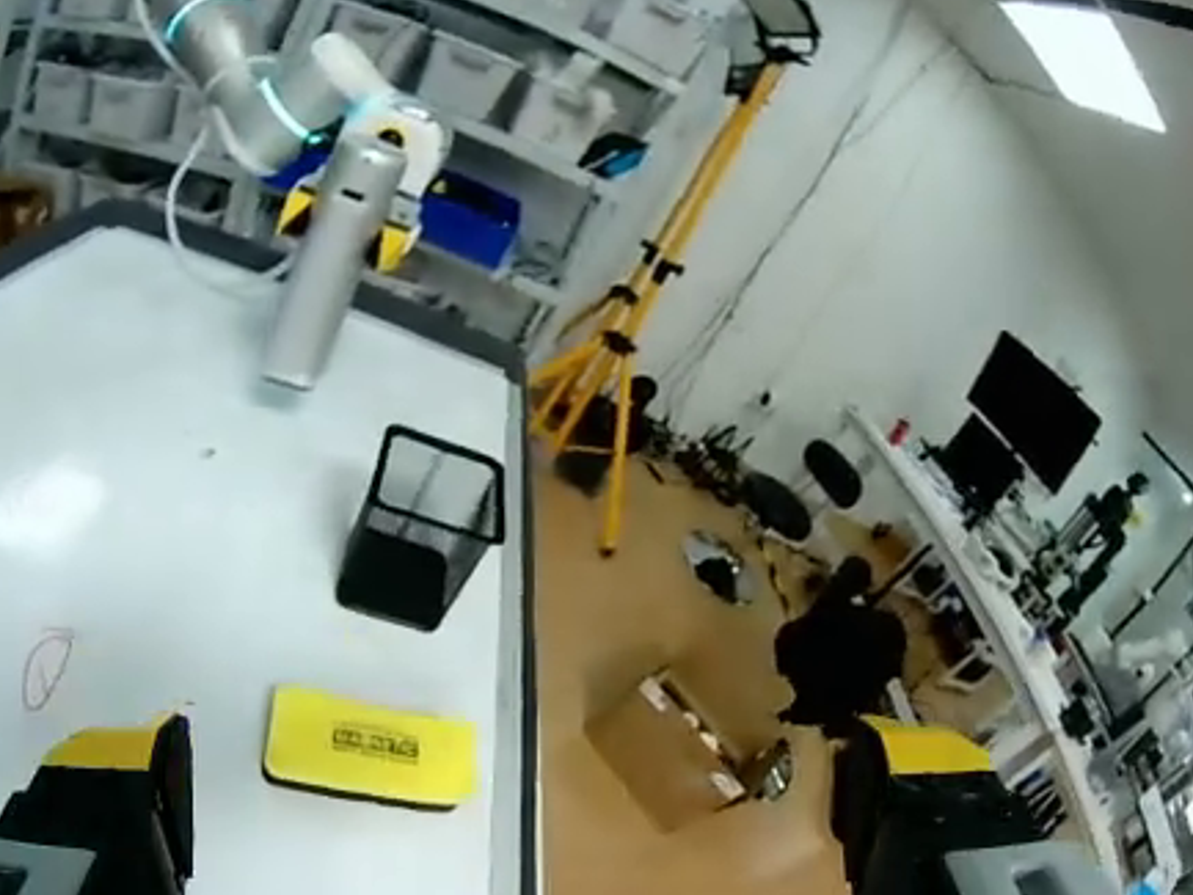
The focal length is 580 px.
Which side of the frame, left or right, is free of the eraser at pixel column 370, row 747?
right

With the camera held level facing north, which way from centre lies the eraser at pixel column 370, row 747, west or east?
west

